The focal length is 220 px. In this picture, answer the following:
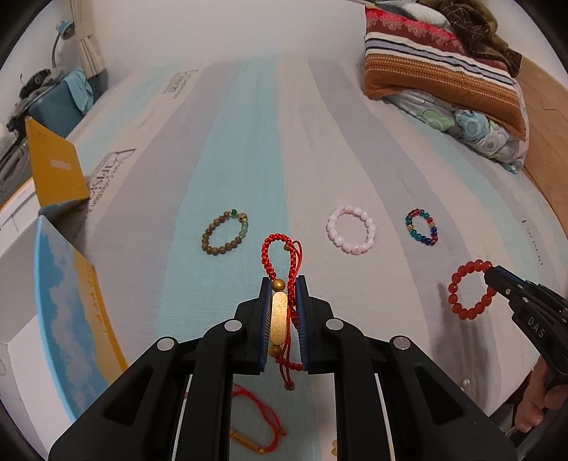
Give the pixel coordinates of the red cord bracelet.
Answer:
(278, 283)

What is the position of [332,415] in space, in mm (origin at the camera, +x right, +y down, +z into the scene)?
(48, 173, 150)

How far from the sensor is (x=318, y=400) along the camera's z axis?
0.522 feet

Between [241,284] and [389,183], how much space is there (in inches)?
11.68

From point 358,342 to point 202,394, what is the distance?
0.051m

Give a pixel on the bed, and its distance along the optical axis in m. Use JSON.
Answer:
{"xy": [248, 142], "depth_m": 0.396}

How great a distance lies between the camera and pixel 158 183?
0.318m

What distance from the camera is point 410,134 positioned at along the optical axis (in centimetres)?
50.3

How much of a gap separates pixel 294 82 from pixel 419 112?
46.3cm

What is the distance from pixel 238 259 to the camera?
0.244m

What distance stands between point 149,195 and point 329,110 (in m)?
0.497

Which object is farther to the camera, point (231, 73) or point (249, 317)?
point (231, 73)

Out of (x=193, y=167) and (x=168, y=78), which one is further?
(x=168, y=78)

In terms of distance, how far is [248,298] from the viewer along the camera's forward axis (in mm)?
217

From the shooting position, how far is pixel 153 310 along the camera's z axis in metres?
0.198

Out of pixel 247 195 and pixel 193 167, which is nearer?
pixel 247 195

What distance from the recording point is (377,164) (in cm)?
37.9

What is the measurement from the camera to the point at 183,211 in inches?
11.07

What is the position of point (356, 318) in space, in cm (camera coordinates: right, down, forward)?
(7.8, 9.0, 20.8)
